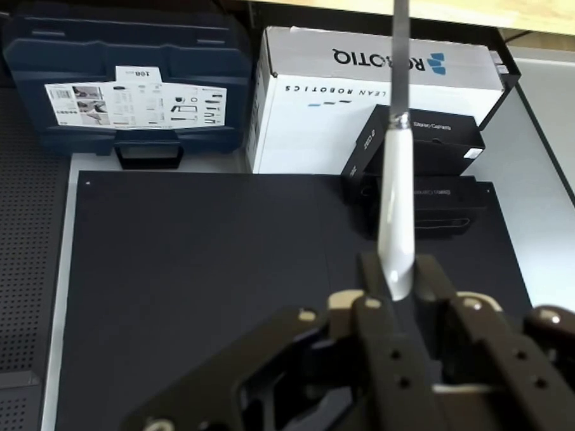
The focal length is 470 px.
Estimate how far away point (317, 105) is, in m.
0.79
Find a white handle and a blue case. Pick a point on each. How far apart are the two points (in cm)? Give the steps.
White handle: pixel (395, 237), depth ≈ 16.0 cm
Blue case: pixel (68, 42), depth ≈ 69.0 cm
Offset in the image plane ≈ 48.4 cm
Depth offset = 69.0 - 16.0 = 53.0 cm
Straight-line distance = sqrt(offset in the image plane^2 + depth offset^2) = sqrt(48.4^2 + 53.0^2) = 71.8 cm
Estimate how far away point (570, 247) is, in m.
1.11
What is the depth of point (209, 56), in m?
0.76
